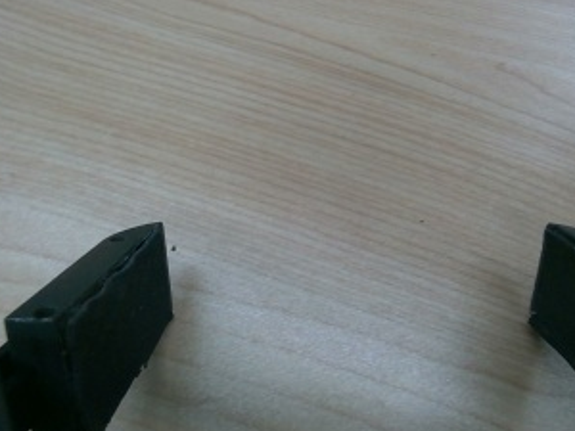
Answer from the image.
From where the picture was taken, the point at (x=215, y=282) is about 10.2 cm away.
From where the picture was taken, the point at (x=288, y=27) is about 14.0 cm away.
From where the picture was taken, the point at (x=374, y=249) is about 10.5 cm away.
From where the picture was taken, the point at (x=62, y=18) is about 14.4 cm away.
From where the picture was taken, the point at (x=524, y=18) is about 14.1 cm away.
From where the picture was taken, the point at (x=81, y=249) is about 10.7 cm away.
